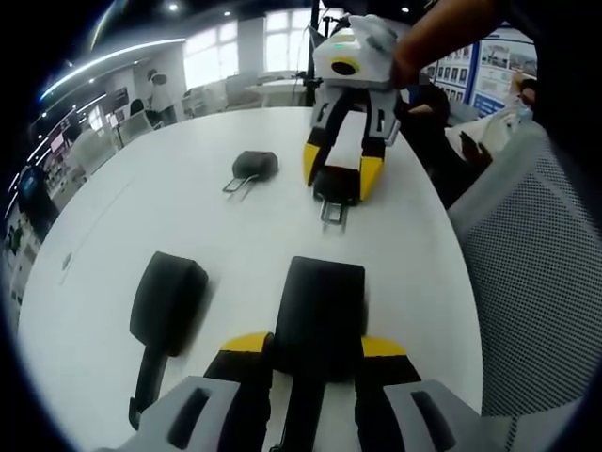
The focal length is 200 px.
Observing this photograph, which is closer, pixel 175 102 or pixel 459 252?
pixel 459 252

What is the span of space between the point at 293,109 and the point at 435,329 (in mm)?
638

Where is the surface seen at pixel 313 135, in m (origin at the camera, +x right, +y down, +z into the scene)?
(0.005, -0.126, 0.210)

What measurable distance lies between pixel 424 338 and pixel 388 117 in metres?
0.209

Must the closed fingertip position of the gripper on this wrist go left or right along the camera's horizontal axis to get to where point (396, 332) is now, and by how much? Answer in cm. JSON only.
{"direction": "right", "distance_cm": 6.0}

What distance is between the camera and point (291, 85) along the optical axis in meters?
1.466

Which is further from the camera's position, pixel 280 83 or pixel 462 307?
pixel 280 83

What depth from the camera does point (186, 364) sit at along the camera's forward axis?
0.341ft

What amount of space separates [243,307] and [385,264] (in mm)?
122

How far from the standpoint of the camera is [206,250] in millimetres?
171

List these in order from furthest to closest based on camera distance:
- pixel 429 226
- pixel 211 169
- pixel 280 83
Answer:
pixel 280 83 > pixel 211 169 > pixel 429 226

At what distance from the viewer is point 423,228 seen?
0.632 feet

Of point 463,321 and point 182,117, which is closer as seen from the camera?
point 463,321

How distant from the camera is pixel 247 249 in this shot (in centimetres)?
17.3

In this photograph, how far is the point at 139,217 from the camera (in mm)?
205

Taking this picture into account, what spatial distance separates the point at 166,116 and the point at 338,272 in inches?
159.00

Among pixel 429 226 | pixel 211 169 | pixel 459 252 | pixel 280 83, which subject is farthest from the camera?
pixel 280 83

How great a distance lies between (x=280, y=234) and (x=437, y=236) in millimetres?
167

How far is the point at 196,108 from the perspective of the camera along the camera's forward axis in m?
2.921

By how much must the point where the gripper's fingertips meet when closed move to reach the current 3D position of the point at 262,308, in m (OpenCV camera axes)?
(-0.038, -0.010, 0.023)

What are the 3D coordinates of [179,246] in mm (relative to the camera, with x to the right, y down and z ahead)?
(-134, 4, 174)

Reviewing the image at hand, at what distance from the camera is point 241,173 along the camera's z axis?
0.237m

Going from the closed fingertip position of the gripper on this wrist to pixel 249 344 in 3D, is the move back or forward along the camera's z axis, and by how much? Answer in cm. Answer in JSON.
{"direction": "back", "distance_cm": 2.8}

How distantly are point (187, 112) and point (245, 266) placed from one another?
14.928ft

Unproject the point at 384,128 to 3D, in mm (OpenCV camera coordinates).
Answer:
(77, -117, 172)

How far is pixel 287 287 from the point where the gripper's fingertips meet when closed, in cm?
3.5

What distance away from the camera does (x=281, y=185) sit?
0.775 ft
